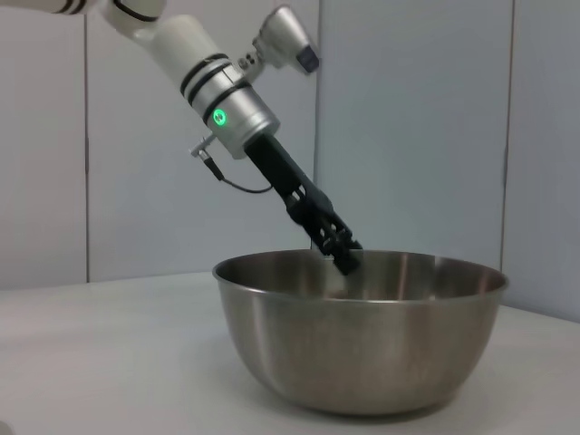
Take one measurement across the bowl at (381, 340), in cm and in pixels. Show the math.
Physical size ~ 19.2 cm
Opposite edges: (229, 331), (489, 334)
Size in the image = sqrt((489 - 229)**2 + (334 - 331)**2) = 260 px
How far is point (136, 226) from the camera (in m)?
0.859
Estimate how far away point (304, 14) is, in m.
0.986
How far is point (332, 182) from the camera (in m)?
1.007
